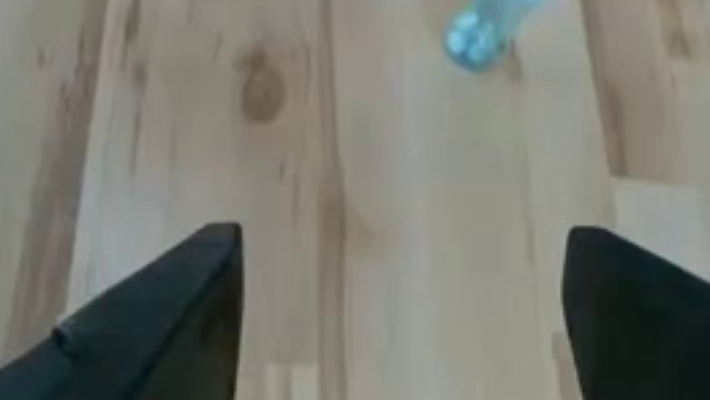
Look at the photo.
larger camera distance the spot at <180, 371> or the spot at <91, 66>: The spot at <91, 66>.
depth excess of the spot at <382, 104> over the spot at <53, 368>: 11.8 in.
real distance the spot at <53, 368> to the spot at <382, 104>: 12.0 in.
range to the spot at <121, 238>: 12.4 in.
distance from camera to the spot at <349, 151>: 14.0 in.
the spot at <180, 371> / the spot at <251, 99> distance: 11.0 in.
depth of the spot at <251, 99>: 13.8 in.
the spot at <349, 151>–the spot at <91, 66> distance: 4.2 in.
